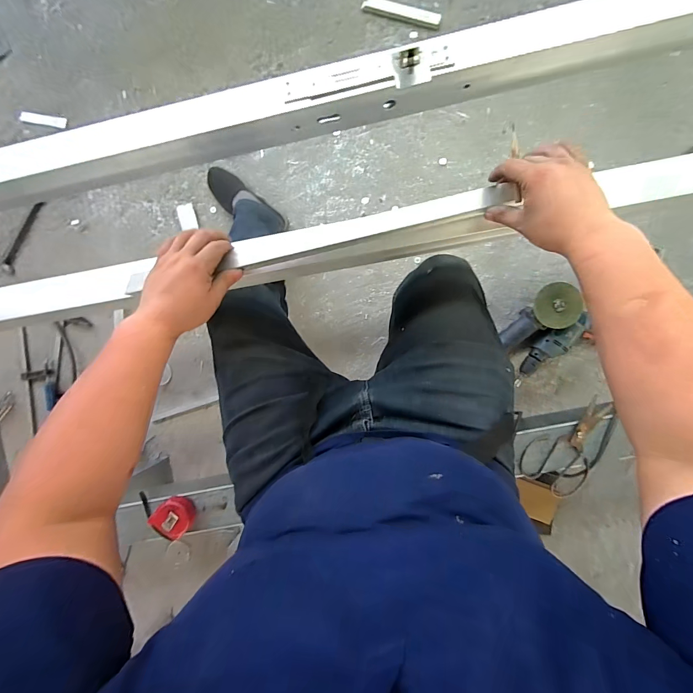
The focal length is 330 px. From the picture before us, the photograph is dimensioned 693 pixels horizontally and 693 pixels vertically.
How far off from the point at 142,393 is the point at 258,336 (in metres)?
0.258

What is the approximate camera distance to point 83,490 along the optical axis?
1.048 ft

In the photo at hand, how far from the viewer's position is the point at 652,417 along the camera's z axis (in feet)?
0.900

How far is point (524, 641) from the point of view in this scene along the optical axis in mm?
183

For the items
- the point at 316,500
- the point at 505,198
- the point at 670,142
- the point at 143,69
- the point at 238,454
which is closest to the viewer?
the point at 316,500

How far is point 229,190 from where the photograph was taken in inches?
36.93

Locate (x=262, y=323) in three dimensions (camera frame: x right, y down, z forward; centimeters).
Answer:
(-15.5, -4.3, 60.8)

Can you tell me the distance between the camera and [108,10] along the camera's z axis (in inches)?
41.42

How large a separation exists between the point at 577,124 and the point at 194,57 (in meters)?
1.166

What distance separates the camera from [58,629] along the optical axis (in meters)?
0.229

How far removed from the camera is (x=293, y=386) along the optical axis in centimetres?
52.0

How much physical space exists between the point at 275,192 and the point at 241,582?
0.965 metres

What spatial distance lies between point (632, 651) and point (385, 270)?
33.57 inches

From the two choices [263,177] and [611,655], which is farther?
[263,177]

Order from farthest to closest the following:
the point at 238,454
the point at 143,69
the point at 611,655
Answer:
the point at 143,69 → the point at 238,454 → the point at 611,655

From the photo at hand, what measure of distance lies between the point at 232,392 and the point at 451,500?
0.366 m

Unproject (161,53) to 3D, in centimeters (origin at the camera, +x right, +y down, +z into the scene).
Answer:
(-58.8, -93.4, 104.1)

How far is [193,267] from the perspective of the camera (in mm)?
393

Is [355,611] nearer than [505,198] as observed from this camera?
Yes

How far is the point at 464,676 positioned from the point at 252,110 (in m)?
0.627

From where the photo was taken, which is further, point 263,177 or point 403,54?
point 263,177

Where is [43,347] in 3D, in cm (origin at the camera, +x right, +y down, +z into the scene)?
(-92.8, 0.4, 101.7)

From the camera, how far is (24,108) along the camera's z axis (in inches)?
41.33
